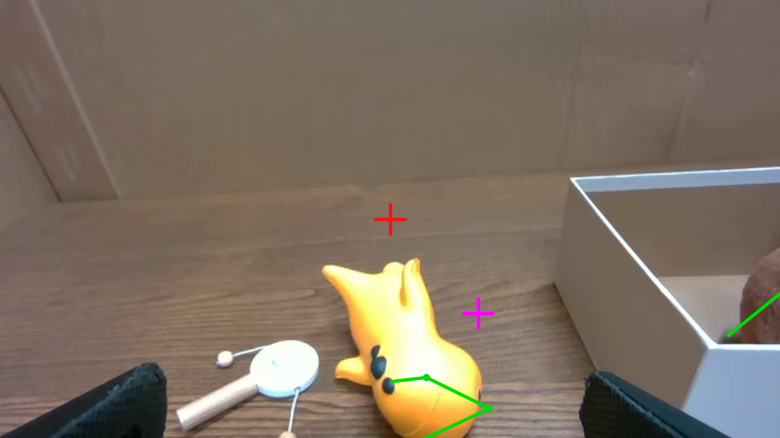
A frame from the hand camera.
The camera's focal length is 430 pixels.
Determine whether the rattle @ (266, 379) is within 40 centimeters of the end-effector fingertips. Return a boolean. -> True
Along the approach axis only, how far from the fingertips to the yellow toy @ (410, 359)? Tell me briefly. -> About 11.5 centimeters.
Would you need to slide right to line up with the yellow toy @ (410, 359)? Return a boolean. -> True
